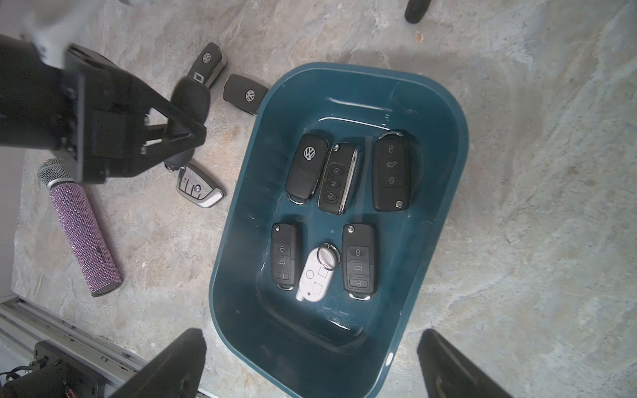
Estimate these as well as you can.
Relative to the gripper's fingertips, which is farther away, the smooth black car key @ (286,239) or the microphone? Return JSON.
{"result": "microphone"}
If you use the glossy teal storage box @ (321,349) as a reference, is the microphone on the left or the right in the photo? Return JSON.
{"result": "left"}
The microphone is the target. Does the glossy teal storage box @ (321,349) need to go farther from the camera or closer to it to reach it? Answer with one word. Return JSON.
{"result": "farther"}
